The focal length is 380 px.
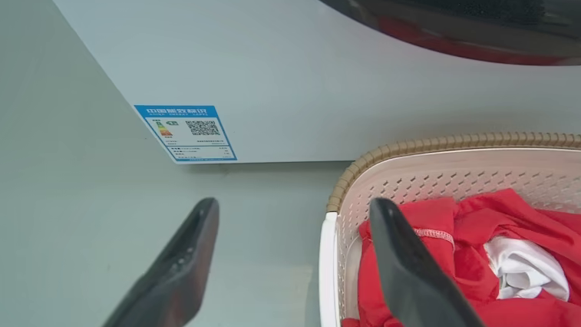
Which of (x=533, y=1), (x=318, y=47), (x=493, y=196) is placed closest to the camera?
(x=533, y=1)

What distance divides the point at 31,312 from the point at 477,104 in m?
0.49

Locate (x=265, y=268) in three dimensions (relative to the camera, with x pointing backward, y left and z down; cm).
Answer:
(-40.3, 2.7, 11.5)

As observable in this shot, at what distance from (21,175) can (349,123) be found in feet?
1.33

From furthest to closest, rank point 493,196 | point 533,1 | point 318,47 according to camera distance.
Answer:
1. point 493,196
2. point 318,47
3. point 533,1

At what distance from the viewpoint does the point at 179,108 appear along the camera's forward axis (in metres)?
0.33

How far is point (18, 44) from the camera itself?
0.56 meters

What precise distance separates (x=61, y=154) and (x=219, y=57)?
314 mm

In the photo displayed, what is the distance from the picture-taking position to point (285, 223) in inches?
16.77

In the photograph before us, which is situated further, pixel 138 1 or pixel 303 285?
pixel 303 285

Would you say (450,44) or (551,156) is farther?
(551,156)

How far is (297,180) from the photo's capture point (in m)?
0.45

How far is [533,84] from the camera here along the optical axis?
0.983ft

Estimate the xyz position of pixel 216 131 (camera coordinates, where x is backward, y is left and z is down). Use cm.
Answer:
(-36.4, 7.1, -3.0)

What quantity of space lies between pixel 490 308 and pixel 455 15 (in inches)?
9.17

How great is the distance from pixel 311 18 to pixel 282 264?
0.26 m

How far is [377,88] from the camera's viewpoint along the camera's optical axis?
0.30 meters

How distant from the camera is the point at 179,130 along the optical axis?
362mm

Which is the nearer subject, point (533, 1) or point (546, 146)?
point (533, 1)

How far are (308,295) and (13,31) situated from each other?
0.58 m

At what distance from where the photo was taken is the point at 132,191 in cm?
44.6

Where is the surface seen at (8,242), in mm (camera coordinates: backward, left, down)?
(-418, 325, 91)

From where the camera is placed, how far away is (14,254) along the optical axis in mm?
412
